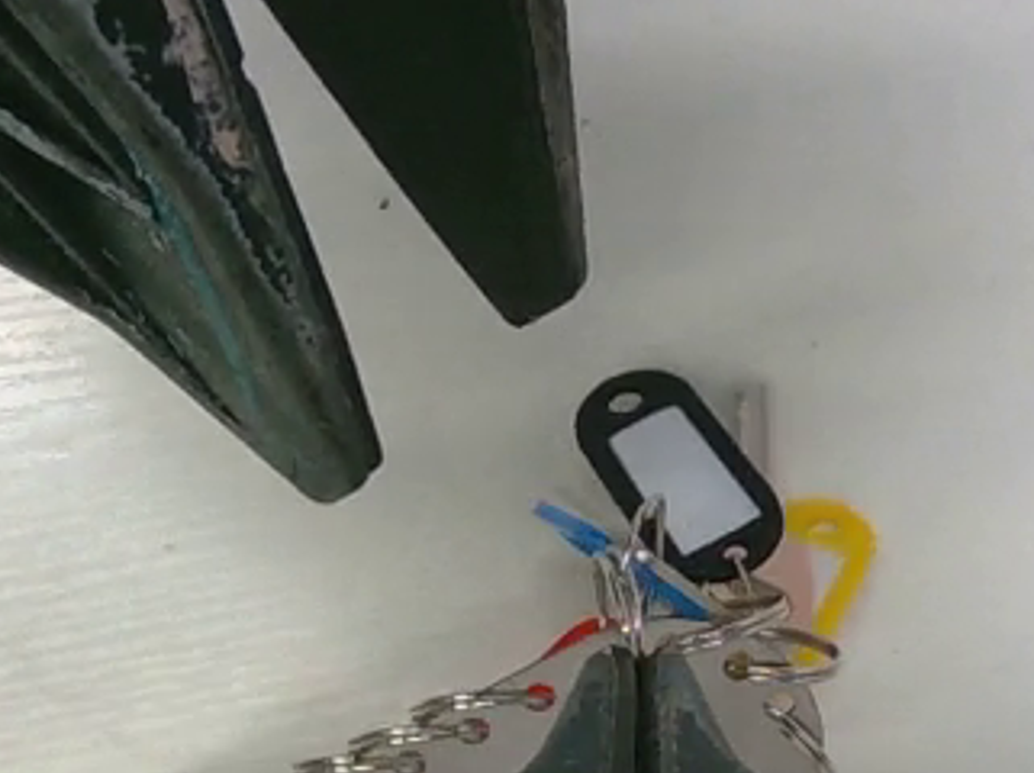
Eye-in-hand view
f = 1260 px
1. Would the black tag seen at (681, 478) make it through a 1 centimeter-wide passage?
No.
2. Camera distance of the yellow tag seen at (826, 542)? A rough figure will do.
23 centimeters.
